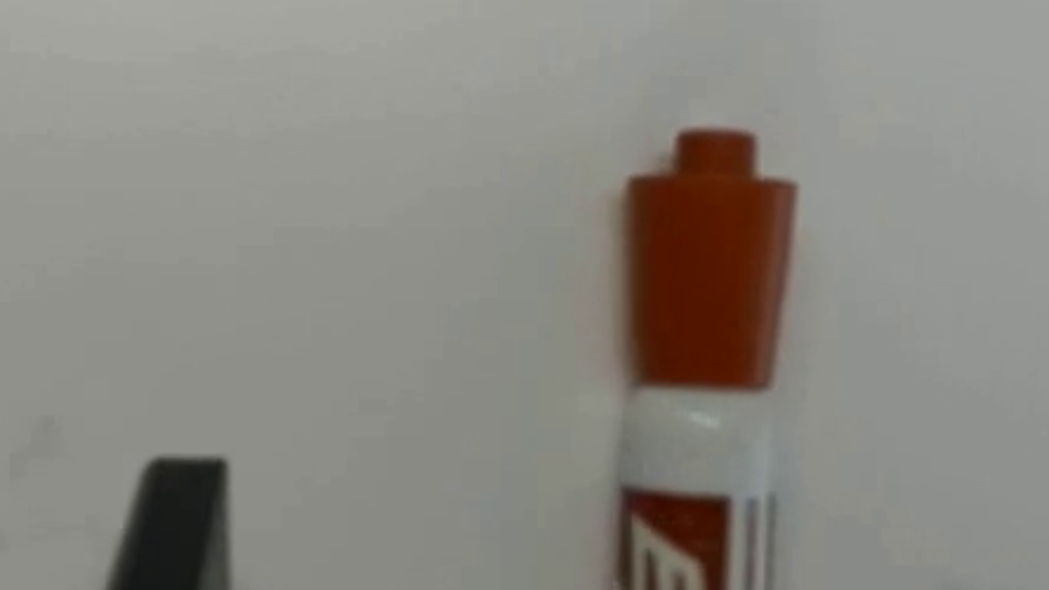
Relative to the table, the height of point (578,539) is 0 centimetres.
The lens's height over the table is 19 centimetres.
